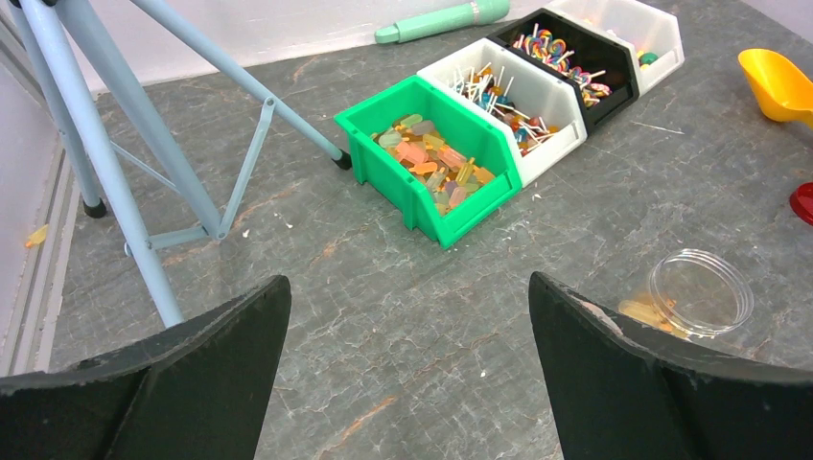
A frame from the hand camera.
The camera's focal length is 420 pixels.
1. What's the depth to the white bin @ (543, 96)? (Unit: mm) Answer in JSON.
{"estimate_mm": 505}
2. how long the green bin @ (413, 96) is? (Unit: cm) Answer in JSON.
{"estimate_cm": 18.4}
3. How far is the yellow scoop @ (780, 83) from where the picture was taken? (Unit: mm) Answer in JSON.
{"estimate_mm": 554}
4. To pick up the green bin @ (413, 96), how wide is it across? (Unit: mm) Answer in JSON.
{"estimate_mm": 130}
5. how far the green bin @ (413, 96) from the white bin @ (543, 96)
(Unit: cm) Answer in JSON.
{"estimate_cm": 15.9}
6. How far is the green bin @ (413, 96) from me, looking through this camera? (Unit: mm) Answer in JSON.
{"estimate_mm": 493}
